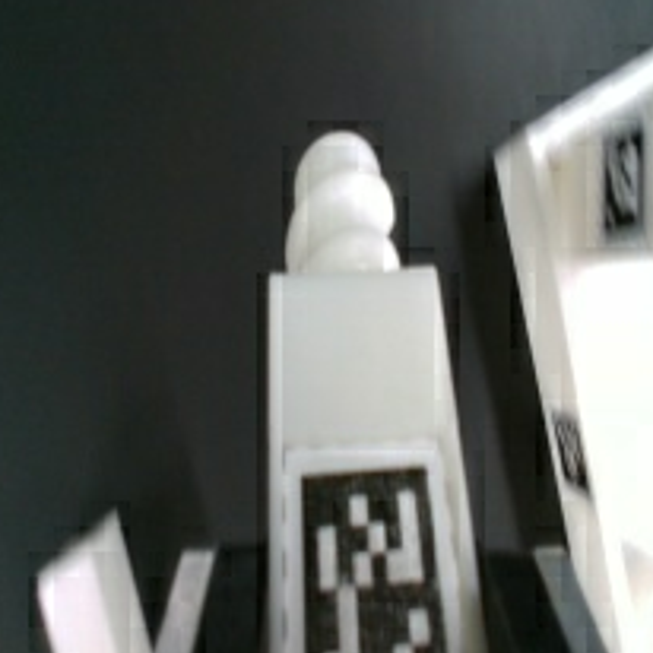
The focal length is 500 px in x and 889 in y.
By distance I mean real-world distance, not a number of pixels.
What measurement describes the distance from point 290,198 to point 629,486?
0.177 meters

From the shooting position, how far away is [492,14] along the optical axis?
0.229 m

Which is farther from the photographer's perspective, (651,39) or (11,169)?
(651,39)

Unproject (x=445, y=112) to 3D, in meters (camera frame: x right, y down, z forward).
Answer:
(0.055, -0.055, 0.228)

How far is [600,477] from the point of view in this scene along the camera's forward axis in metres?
0.206

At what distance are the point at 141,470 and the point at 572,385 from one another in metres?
0.185

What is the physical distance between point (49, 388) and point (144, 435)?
0.133 ft

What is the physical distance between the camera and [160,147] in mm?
218

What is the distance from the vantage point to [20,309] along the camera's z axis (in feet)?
0.703

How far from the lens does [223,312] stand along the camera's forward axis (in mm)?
221

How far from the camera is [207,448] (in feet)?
0.728

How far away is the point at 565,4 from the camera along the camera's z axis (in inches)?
9.13

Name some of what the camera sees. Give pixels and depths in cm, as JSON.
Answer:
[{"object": "tabletop", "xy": [480, 290], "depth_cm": 23.0}]

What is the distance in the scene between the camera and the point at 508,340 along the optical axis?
0.759ft

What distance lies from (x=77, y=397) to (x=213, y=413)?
5.7 centimetres

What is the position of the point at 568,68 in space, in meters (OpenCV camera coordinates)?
(0.114, -0.068, 0.232)
